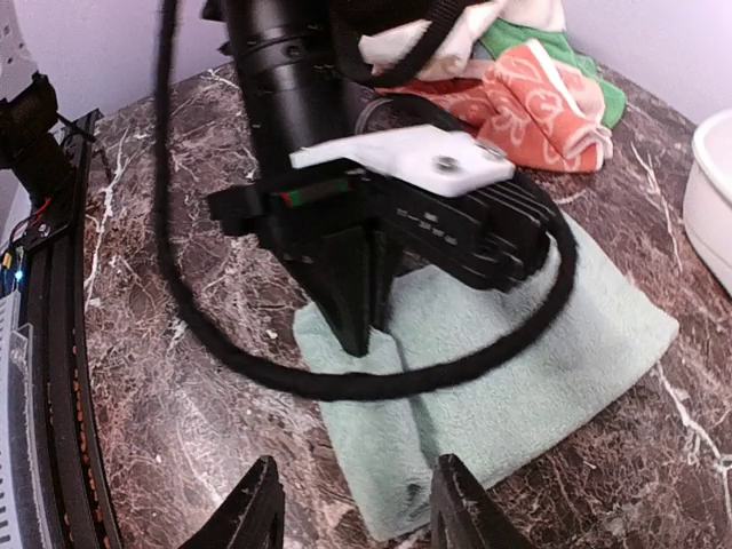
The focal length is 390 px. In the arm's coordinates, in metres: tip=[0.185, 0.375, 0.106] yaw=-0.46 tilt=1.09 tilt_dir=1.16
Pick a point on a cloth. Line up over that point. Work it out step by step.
Cloth: pixel (499, 420)
Where the gripper would land: (374, 496)
Offset right in the image ≈ 0.062 m
Offset up in the image ≈ 0.034 m
Image right, in the arm's axes = (cos(yaw), sin(yaw)) = (cos(-0.46), sin(-0.46)) = (0.896, -0.444)
Image up, in the arm's axes = (-sin(yaw), cos(yaw)) = (0.444, 0.896)
Move = offset right · image right + offset up · image up = 0.062 · (0.896, -0.444) + 0.034 · (0.444, 0.896) = (0.071, 0.003) m
Target = tip + move = (0.185, 0.375) + (0.071, 0.003) = (0.256, 0.378) m
Length of the move = √(0.071² + 0.003²) = 0.071 m
Lined up to begin with (within 0.02 m)? 0.071 ≥ 0.02, so no
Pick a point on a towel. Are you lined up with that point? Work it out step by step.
Towel: pixel (532, 108)
Where the gripper would land: (374, 496)
Offset right in the image ≈ 0.144 m
Offset up in the image ≈ 0.273 m
Image right, in the arm's axes = (cos(yaw), sin(yaw)) = (cos(-0.46), sin(-0.46)) = (0.896, -0.444)
Image up, in the arm's axes = (-sin(yaw), cos(yaw)) = (0.444, 0.896)
Move = offset right · image right + offset up · image up = 0.144 · (0.896, -0.444) + 0.273 · (0.444, 0.896) = (0.250, 0.181) m
Target = tip + move = (0.185, 0.375) + (0.250, 0.181) = (0.435, 0.556) m
Length of the move = √(0.250² + 0.181²) = 0.309 m
Lined up (within 0.02 m)? 0.309 ≥ 0.02, so no
